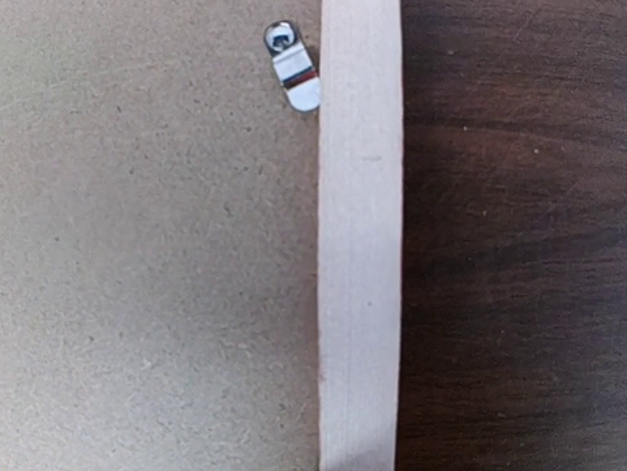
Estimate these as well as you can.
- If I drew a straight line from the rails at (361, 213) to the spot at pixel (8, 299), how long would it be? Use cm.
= 10.5
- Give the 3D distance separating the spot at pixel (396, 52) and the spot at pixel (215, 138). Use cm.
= 4.5
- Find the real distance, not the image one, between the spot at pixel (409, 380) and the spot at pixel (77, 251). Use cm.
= 8.9
